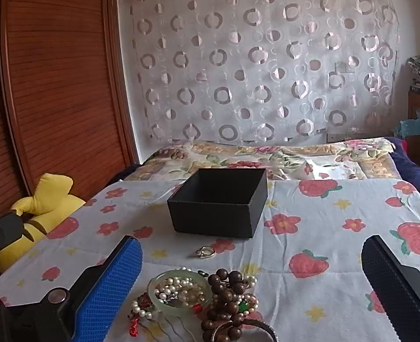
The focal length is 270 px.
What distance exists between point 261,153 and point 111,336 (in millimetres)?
1341

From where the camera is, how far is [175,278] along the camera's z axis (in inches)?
11.49

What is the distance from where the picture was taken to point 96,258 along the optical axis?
0.384 metres

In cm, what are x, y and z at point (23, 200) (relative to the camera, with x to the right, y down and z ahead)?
(-56.6, 9.2, 67.2)

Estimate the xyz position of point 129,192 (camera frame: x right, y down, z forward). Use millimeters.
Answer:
(-183, 49, 596)

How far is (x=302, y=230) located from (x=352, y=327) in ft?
0.589

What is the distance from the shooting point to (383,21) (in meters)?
1.591

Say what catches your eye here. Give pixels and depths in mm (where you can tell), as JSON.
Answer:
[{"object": "open black box", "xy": [219, 203]}, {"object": "small ring", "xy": [206, 252]}, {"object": "jade bangle", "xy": [177, 296]}, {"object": "strawberry-print bedspread", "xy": [340, 307], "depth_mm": 232}]

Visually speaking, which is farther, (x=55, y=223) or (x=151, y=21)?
(x=151, y=21)

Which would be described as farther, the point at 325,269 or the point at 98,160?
the point at 98,160

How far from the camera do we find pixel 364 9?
1.604 metres

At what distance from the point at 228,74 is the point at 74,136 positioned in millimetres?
1416

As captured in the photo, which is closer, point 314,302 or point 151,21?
point 314,302

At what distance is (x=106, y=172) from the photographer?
4.418 ft

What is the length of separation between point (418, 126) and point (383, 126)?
449 mm

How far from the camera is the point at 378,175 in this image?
1011 mm

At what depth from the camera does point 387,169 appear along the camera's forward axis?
1020 millimetres

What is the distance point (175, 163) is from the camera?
143.1 cm
